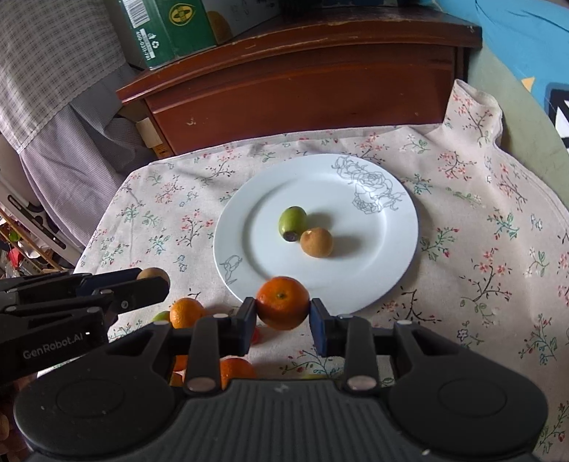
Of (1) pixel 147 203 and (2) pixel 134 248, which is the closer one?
(2) pixel 134 248

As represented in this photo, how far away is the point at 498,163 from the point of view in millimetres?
192

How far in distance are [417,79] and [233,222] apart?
0.284 m

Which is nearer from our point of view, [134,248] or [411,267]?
[411,267]

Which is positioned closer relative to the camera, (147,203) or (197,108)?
(197,108)

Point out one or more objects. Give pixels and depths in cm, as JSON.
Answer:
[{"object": "brown fruit", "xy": [316, 242], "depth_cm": 23.5}, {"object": "green fruit", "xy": [292, 221], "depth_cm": 25.5}, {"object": "plate", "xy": [248, 279], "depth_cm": 24.4}]

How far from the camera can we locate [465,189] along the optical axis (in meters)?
0.258

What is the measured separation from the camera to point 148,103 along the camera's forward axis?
34.2 centimetres

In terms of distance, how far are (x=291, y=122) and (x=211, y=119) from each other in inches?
4.51

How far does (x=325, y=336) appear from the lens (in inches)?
3.74

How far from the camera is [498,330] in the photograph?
158 mm

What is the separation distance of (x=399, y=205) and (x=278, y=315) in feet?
0.593

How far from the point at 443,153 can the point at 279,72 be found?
0.226m

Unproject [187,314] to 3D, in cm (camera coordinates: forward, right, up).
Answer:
(21.7, -8.4, -7.2)

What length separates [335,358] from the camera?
0.186 metres

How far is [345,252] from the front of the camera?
245 millimetres

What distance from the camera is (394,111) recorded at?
12.42 inches

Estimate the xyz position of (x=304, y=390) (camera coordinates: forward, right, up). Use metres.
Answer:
(0.054, 0.005, -0.036)
